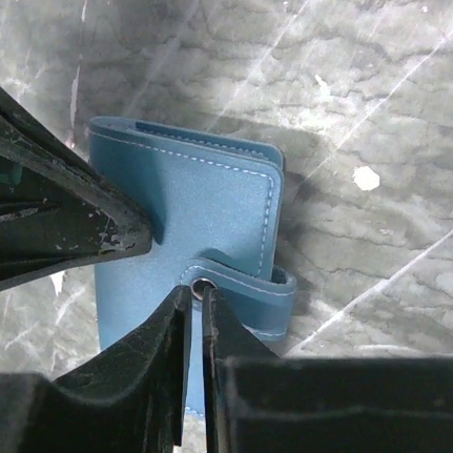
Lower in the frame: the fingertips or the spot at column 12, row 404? The spot at column 12, row 404
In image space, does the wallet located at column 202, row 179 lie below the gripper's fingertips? No
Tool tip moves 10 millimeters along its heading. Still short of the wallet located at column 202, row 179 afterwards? Yes
